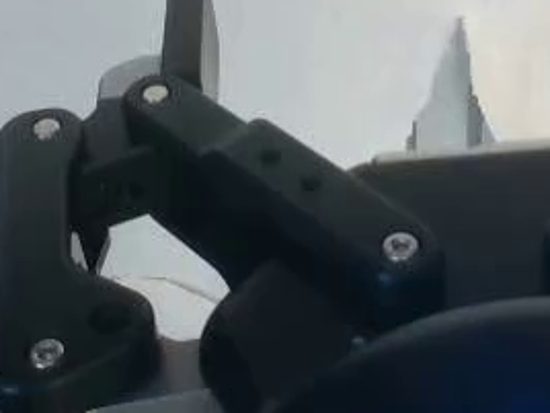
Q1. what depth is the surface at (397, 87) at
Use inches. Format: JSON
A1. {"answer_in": 28.8}

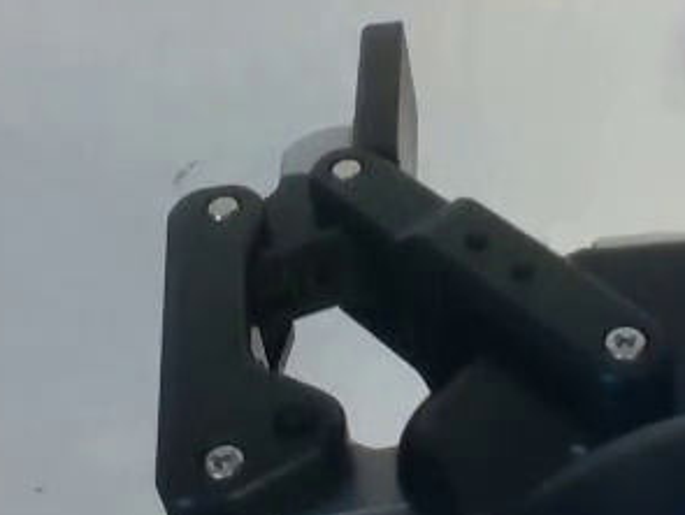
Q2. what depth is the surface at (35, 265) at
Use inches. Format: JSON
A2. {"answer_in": 24.5}

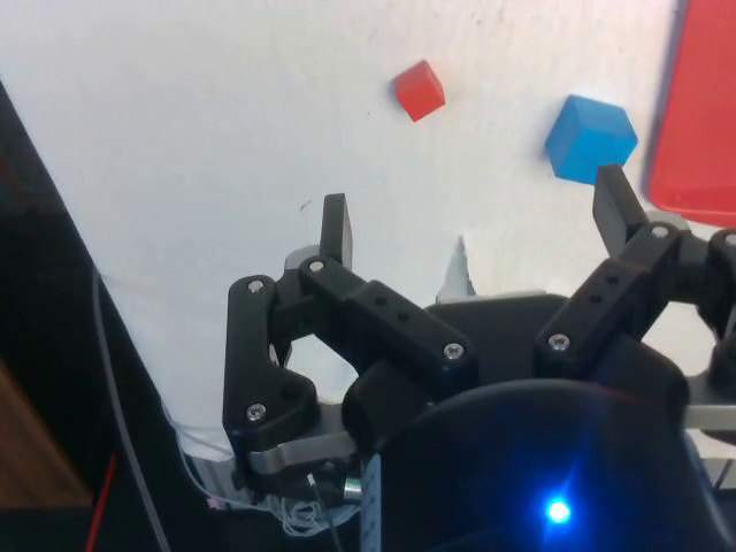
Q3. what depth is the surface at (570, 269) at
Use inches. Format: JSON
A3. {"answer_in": 28.0}

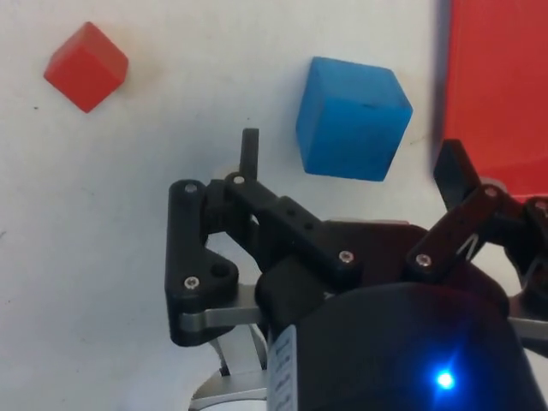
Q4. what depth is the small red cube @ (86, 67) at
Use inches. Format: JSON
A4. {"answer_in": 10.5}

